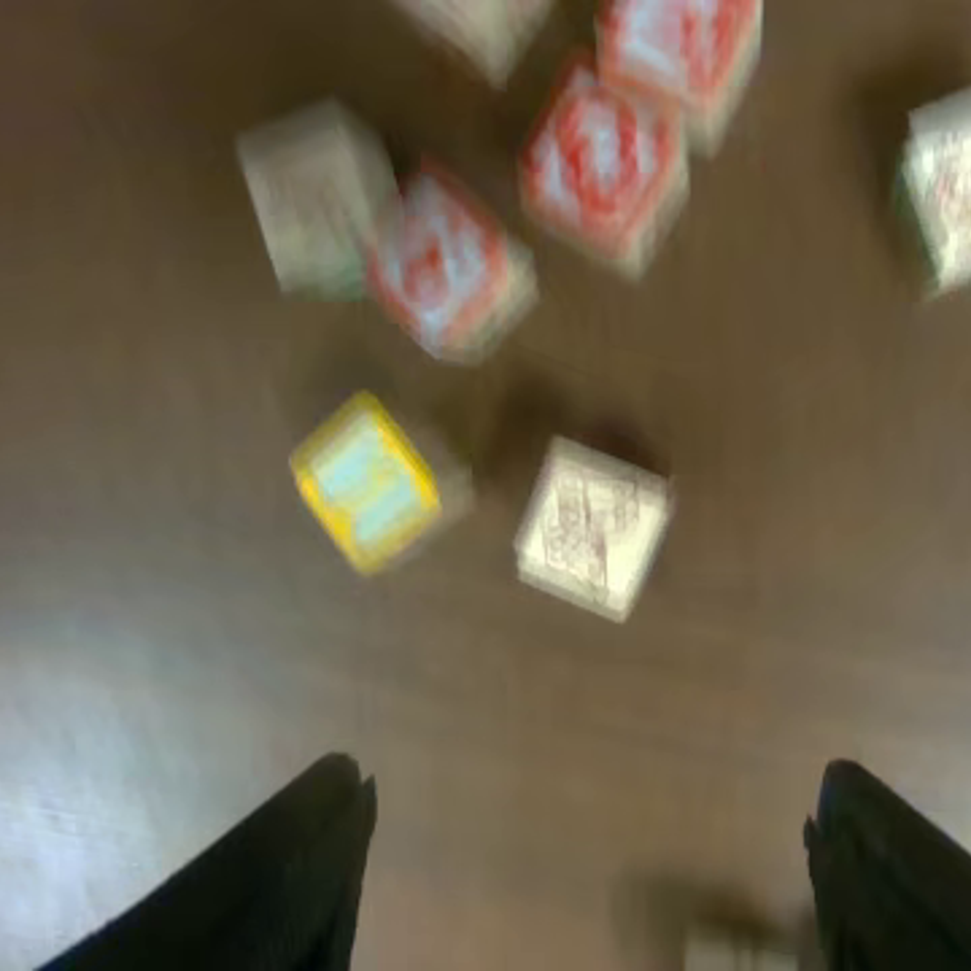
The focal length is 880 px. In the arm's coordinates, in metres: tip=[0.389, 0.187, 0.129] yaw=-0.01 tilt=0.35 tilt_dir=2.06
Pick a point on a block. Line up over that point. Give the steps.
Block: pixel (597, 521)
Where the gripper would land: (682, 547)
Error right in the image: about -0.018 m
Error up in the image: about 0.011 m
Image right, in the arm's axes = (cos(yaw), sin(yaw)) = (cos(-0.01), sin(-0.01)) = (1.000, -0.010)
Image up, in the arm's axes = (-sin(yaw), cos(yaw)) = (0.010, 1.000)
Move = error right * image right + error up * image up = -0.018 * (1.000, -0.010) + 0.011 * (0.010, 1.000) = (-0.018, 0.011) m
Goal = tip + move = (0.389, 0.187) + (-0.018, 0.011) = (0.371, 0.198) m
Length of the move = sqrt((-0.018)^2 + 0.011^2) = 0.021 m
Lined up to begin with (within 0.02 m)? 0.021 >= 0.02, so no
